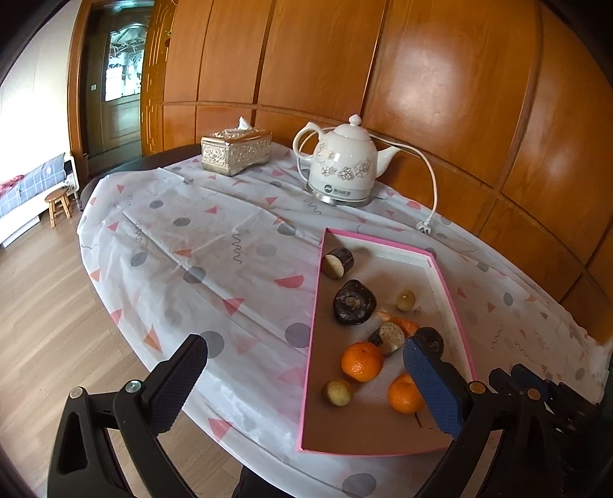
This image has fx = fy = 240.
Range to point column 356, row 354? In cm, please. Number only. 19.6
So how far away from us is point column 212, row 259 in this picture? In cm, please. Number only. 30.3
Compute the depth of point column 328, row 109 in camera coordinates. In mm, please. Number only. 542
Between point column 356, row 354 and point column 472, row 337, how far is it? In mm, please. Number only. 219
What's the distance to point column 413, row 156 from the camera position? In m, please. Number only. 0.487
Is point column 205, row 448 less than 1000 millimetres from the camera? Yep
